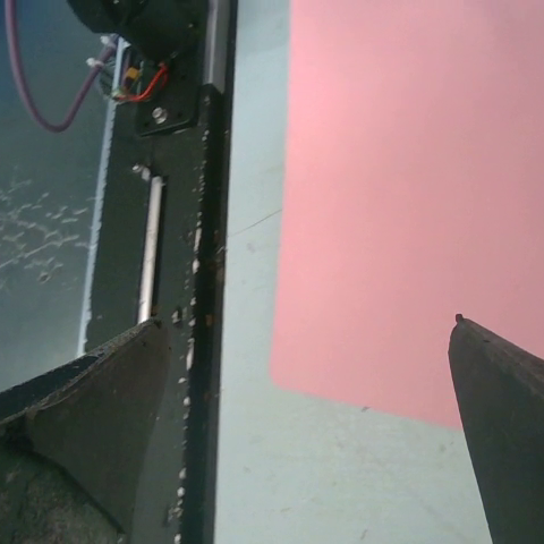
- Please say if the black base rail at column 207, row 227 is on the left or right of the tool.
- For the black base rail at column 207, row 227, it's left.
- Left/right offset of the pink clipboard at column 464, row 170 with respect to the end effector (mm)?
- Just about 91 mm to the right.
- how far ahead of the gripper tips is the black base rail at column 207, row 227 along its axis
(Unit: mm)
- Estimated 218 mm.
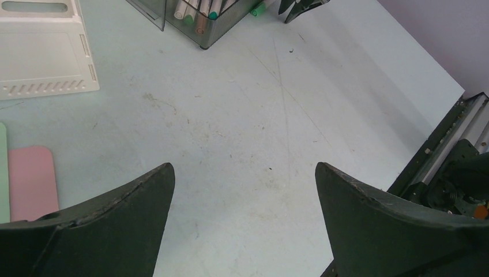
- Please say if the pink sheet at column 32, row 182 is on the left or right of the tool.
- For the pink sheet at column 32, row 182, it's left.
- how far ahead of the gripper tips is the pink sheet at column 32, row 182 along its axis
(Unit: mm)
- Estimated 23 mm.
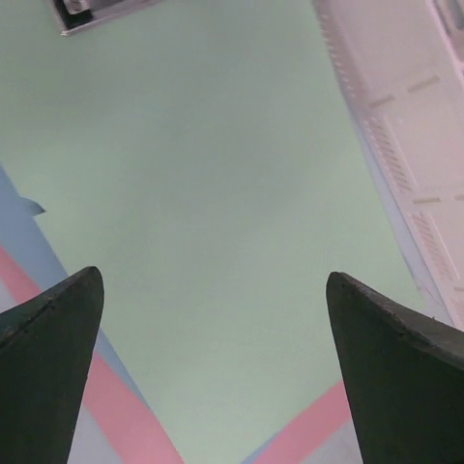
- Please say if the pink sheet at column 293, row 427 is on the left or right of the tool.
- For the pink sheet at column 293, row 427, it's right.
